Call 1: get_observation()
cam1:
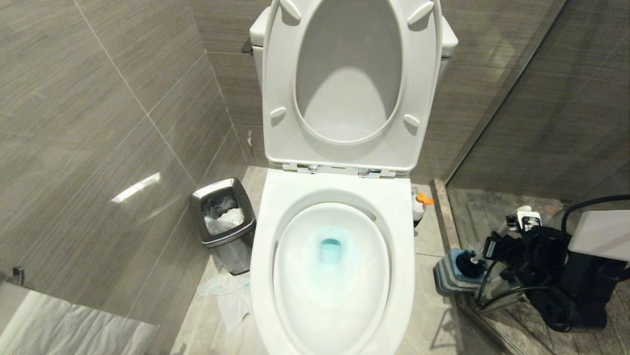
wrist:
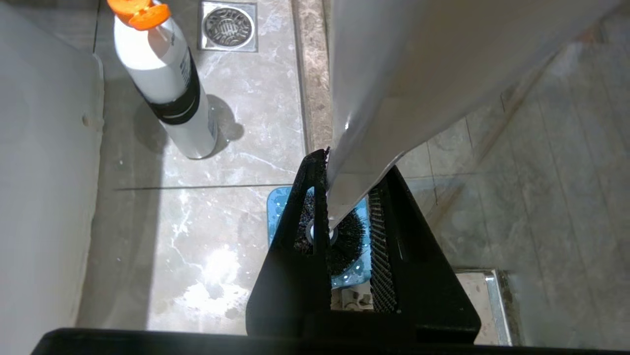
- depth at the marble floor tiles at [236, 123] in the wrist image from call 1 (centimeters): 49.8
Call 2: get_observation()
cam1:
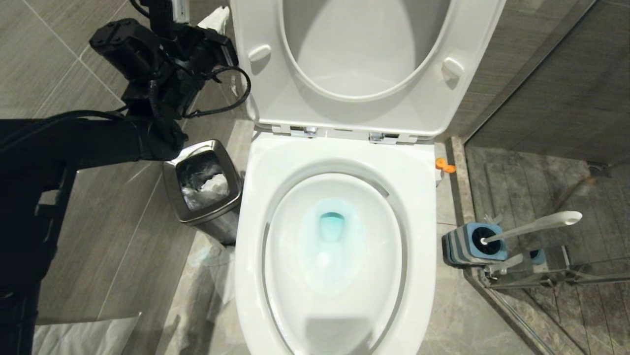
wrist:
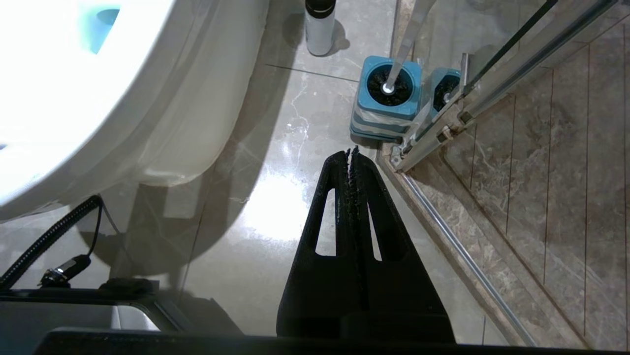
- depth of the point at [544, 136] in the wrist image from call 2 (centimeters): 67.7
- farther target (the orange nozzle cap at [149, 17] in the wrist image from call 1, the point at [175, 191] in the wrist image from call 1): point at [175, 191] in the wrist image from call 1
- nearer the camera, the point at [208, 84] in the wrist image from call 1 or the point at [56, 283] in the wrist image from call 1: point at [56, 283] in the wrist image from call 1
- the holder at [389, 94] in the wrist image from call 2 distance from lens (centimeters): 54.3
